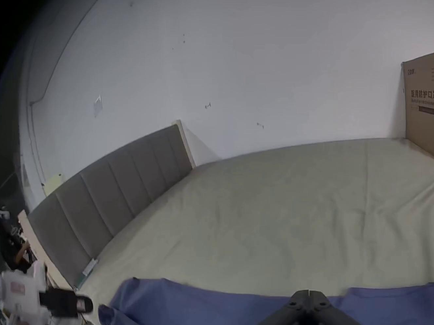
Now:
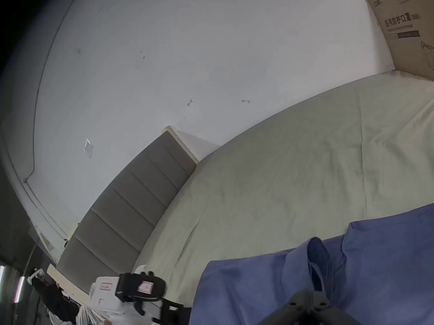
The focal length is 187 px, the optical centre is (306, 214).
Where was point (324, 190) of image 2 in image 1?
[324, 248]
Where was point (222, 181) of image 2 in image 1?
[218, 200]
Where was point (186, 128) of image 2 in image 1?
[195, 129]
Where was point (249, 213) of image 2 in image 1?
[245, 246]
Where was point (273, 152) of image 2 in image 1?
[277, 189]
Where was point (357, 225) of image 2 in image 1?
[355, 291]
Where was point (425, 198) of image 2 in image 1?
[413, 278]
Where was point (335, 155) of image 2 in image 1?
[338, 215]
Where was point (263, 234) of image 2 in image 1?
[257, 274]
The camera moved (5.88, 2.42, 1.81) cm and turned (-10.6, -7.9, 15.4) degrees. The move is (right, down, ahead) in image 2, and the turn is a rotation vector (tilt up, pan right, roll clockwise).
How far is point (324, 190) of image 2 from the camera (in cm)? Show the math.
Same point in image 1: (324, 248)
Lens distortion: small
Corrected for the turn = (324, 248) rotated by (10.6, 7.9, -15.4) degrees = (354, 204)
Disparity in x = 354 - 324 = 30 px
Pixels from centre = 354 - 306 = 48 px
Depth = (focal length · move right - pixels from centre · move ahead) / disparity = (187 · 5.88 - 48 · 1.81) / 30 = (1099.56 - 86.88) / 30 = 1012.68 / 30 = 33.8 cm
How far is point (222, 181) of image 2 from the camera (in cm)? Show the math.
Same point in image 1: (218, 200)
Lens distortion: too large to triangulate
Depth ≈ 61.9 cm
